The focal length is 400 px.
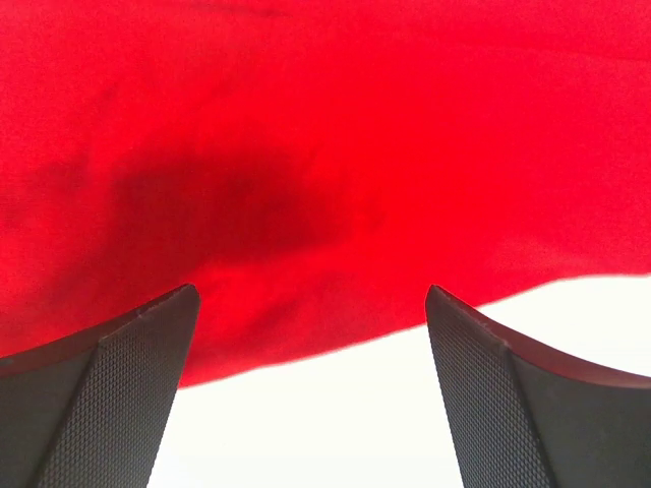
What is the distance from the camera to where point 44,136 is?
5.22 inches

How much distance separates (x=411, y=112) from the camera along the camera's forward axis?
6.81 inches

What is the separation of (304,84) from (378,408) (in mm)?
172

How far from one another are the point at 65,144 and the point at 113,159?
15 millimetres

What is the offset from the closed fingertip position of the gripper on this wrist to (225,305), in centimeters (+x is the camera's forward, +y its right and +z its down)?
(2.2, -3.7, 0.8)

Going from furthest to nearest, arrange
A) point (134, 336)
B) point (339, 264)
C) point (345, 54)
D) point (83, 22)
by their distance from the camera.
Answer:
point (339, 264), point (345, 54), point (83, 22), point (134, 336)

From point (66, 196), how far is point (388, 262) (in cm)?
13.4

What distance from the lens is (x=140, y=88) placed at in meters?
0.138

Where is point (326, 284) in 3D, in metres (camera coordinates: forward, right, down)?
(0.183, 0.000, 0.017)

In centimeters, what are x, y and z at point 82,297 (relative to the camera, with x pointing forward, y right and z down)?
(15.1, -9.3, 1.9)

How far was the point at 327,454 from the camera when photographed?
0.222 metres

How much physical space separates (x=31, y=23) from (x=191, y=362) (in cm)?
13.4

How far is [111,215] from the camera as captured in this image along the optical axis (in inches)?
5.76

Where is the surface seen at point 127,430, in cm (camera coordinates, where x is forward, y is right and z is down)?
(9.7, -4.8, 4.5)

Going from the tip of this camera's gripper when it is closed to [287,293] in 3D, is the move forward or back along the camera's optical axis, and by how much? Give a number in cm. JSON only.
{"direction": "forward", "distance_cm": 2.9}

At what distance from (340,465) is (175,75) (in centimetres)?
21.4

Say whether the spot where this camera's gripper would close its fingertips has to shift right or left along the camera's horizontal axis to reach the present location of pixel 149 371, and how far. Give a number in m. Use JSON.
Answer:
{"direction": "left", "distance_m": 0.042}

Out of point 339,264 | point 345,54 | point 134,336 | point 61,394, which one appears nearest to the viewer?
point 61,394

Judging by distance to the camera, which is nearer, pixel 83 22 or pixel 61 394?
pixel 61 394

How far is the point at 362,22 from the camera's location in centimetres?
15.5

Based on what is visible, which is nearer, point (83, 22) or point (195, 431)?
point (83, 22)

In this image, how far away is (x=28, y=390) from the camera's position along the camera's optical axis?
0.065 metres

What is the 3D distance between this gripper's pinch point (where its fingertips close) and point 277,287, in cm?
3.1

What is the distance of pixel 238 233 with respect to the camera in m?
0.164

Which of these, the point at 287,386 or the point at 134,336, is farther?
the point at 287,386

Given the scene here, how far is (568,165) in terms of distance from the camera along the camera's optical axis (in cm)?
20.6

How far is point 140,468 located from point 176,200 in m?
0.090
